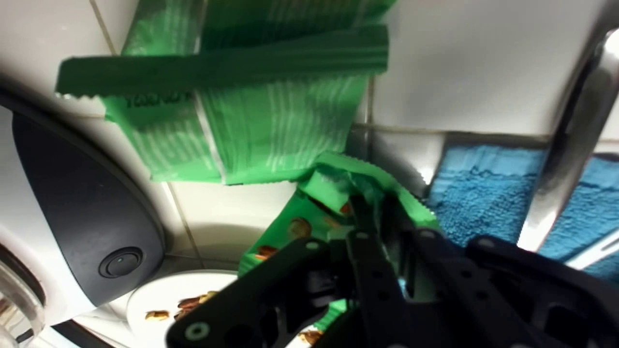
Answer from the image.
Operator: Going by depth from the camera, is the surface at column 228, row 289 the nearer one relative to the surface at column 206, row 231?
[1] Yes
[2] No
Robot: [1]
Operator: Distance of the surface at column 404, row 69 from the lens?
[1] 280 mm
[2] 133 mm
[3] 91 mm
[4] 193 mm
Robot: [2]
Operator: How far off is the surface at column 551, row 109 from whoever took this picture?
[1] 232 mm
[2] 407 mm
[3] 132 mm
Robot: [3]
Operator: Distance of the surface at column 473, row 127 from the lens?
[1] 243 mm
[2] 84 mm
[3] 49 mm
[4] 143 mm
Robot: [4]
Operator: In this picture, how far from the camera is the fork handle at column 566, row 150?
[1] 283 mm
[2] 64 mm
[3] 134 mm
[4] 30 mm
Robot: [3]
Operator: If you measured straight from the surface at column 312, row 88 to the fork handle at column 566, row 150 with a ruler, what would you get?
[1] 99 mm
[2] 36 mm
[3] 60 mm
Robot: [1]
